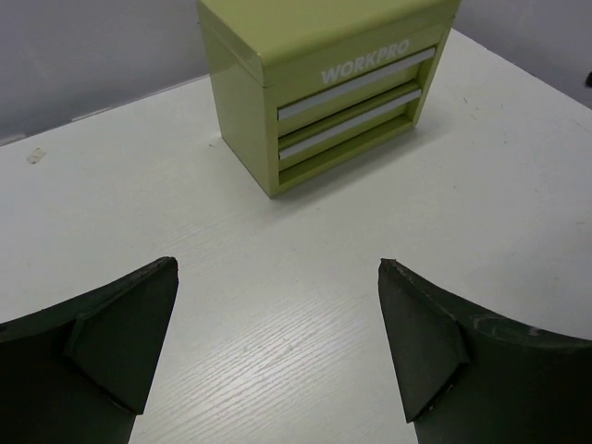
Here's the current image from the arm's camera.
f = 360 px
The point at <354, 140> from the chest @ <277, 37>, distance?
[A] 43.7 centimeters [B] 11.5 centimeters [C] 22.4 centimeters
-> C
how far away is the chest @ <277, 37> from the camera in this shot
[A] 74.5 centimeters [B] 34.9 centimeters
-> B
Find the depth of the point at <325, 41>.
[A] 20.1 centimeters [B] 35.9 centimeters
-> B
